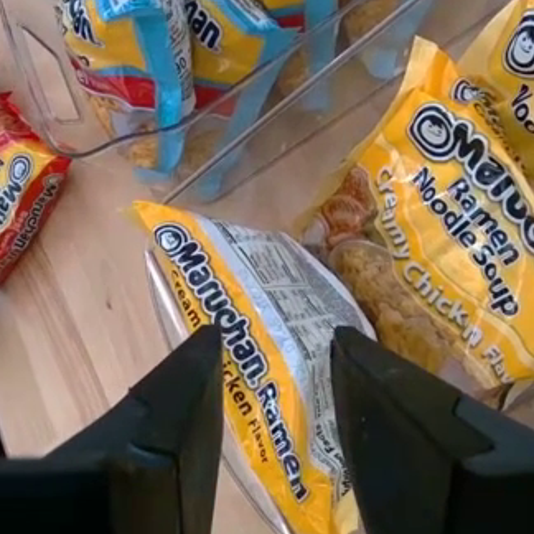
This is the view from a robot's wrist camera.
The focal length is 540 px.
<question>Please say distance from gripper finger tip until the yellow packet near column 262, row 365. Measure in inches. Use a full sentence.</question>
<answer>Right now, the yellow packet near column 262, row 365 is 3.0 inches from the gripper tips.</answer>
